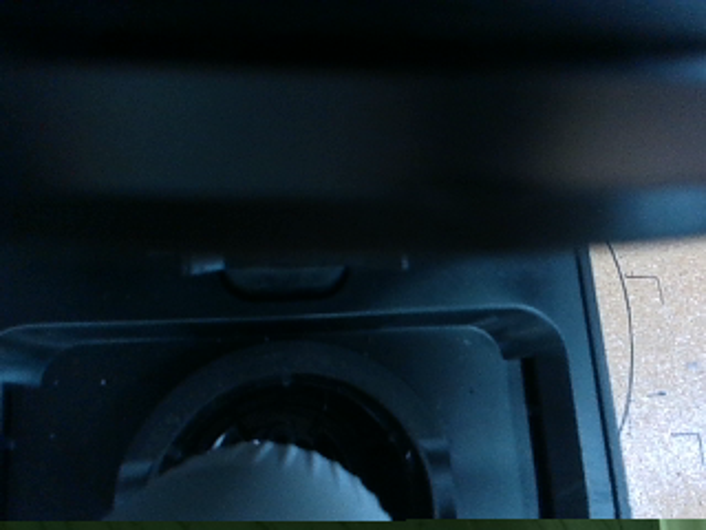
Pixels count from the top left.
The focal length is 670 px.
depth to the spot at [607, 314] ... 423 millimeters
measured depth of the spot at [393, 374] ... 122 millimeters
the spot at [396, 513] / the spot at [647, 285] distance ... 359 millimeters
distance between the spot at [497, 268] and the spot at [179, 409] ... 62 millimeters
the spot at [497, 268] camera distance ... 128 millimeters
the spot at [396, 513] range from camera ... 120 millimeters
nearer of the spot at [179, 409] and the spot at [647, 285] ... The spot at [179, 409]
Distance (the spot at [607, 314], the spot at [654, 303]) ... 33 millimeters
